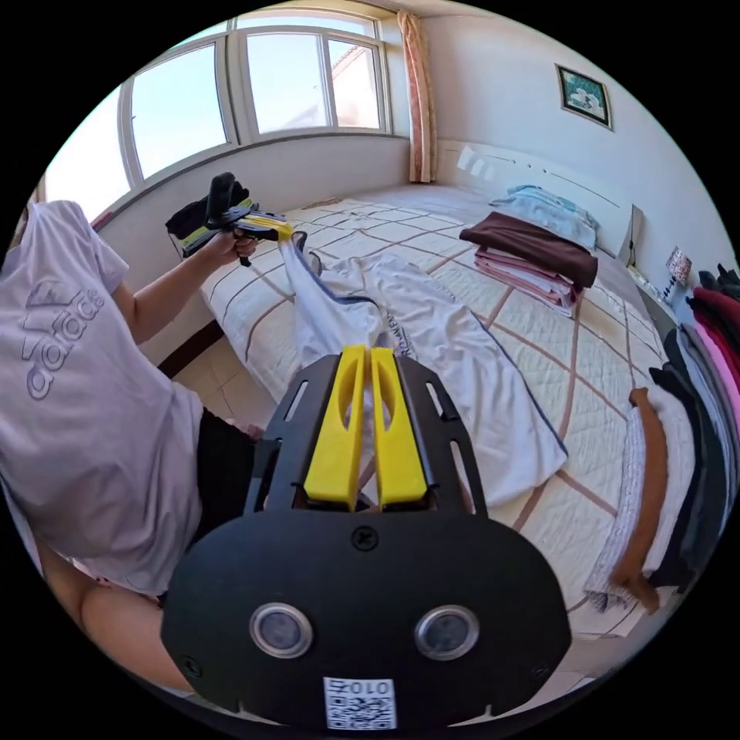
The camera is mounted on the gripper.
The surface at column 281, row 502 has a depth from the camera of 0.06 meters.
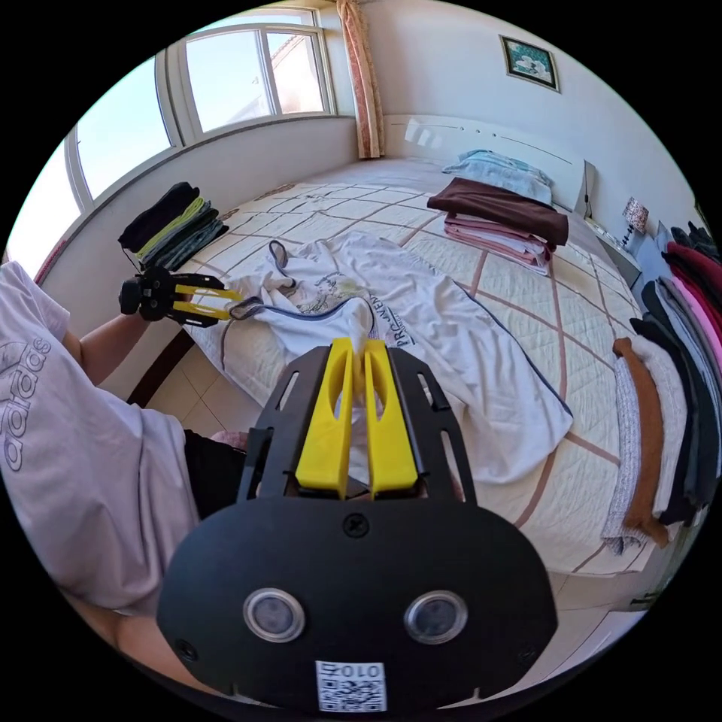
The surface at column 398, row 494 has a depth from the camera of 0.06 meters.
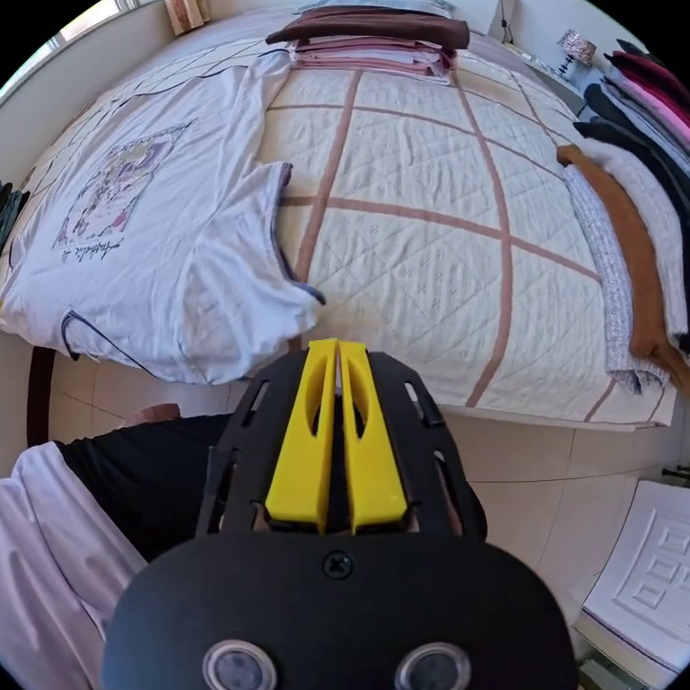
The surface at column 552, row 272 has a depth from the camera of 0.21 meters.
